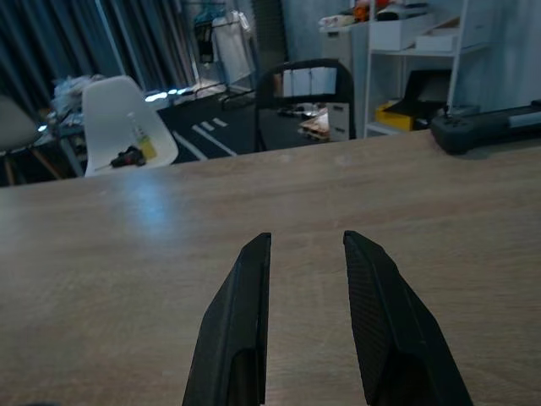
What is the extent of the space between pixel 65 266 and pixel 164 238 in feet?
0.36

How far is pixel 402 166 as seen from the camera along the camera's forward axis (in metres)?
0.45

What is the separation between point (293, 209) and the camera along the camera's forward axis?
1.323ft

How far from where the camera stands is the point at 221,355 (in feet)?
0.21

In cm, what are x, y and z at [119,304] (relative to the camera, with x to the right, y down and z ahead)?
(-13.7, 9.7, 31.1)

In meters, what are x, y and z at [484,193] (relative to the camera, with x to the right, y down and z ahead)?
(0.230, -0.004, 0.365)

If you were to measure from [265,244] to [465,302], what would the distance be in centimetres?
21.8

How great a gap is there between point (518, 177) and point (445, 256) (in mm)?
173

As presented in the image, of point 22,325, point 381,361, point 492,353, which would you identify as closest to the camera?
point 381,361

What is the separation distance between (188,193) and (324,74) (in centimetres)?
92.9

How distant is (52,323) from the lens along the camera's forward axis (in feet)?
0.99

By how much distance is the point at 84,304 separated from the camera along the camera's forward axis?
0.32 meters

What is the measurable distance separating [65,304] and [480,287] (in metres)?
0.36

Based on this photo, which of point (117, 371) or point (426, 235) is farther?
point (426, 235)

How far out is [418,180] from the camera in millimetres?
414

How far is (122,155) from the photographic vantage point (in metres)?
1.46

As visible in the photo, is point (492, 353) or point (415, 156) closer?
point (492, 353)

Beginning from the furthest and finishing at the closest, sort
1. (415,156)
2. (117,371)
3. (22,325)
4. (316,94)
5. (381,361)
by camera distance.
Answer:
(316,94), (415,156), (22,325), (117,371), (381,361)

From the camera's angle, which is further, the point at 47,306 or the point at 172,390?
the point at 47,306

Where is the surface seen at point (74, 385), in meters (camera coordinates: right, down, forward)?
(-0.139, 0.134, 0.243)

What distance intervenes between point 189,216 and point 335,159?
22.5 centimetres

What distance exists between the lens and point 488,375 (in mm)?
199

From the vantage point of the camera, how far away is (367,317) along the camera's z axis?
80mm
